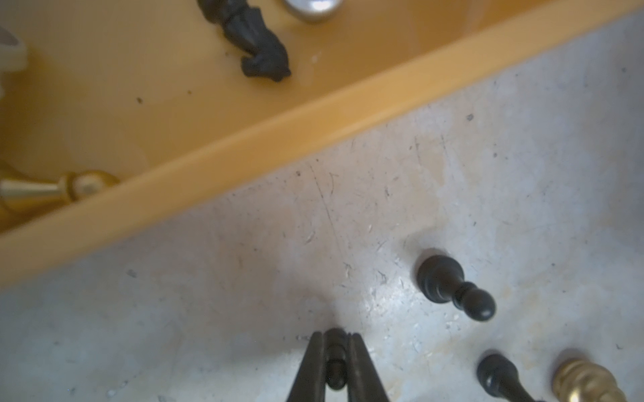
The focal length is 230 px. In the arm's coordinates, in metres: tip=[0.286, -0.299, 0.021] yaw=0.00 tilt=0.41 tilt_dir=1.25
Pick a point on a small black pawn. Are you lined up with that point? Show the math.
Small black pawn: at (336, 352)
Going straight down, the gripper lands at: (328, 337)
Gap right in the image ≈ 0.003 m
Gap up in the image ≈ -0.004 m
Image right, in the arm's axes = (cos(yaw), sin(yaw)) = (cos(0.00), sin(0.00)) = (1.000, 0.000)
Image up, in the arm's axes = (-sin(yaw), cos(yaw)) = (0.000, 1.000)
Move = gap right × image right + gap up × image up = 0.003 × (1.000, 0.000) + (-0.004) × (0.000, 1.000) = (0.003, -0.004) m
Goal = tip + move = (0.286, -0.299) + (0.003, -0.004) = (0.289, -0.303) m
Distance to move = √(0.003² + (-0.004)²) = 0.005 m
Lined up (within 0.02 m)? 0.005 < 0.02, so yes
